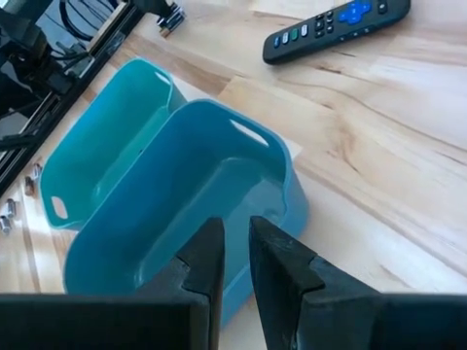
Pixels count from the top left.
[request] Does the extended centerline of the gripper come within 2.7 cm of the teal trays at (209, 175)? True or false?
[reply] false
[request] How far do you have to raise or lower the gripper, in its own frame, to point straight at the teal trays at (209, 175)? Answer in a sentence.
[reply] Move the gripper 5.7 cm down.
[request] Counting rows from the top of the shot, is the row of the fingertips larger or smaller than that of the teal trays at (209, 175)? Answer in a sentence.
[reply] The row number is larger for the fingertips.
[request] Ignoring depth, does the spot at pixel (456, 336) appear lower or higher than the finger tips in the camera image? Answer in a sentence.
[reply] The spot at pixel (456, 336) is lower in the camera image.
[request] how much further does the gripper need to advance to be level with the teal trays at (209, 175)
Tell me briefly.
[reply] About 21.4 cm along the axis.
